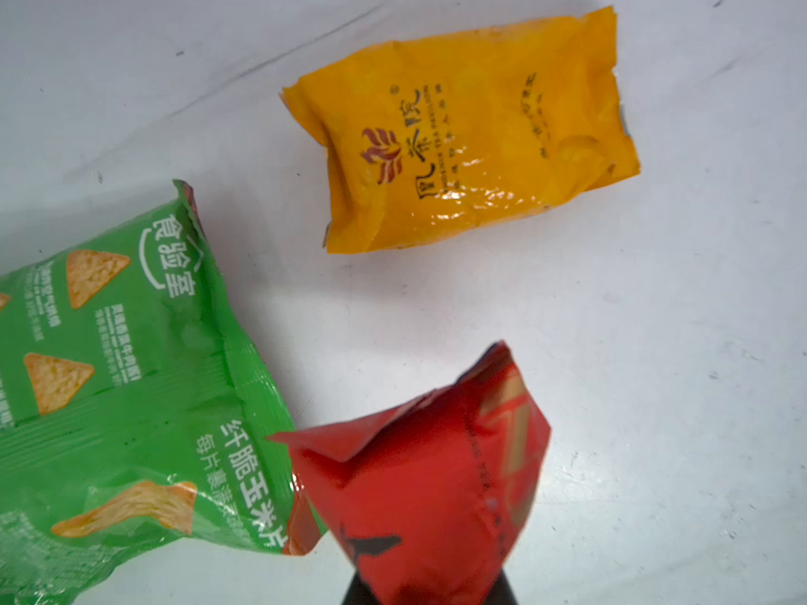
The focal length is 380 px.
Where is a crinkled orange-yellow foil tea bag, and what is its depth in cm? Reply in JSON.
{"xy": [470, 126], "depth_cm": 10.4}
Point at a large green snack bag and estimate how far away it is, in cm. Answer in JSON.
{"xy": [76, 407], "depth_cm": 10.9}
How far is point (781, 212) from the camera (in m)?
0.145
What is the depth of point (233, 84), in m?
0.130
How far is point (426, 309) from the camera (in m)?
0.147
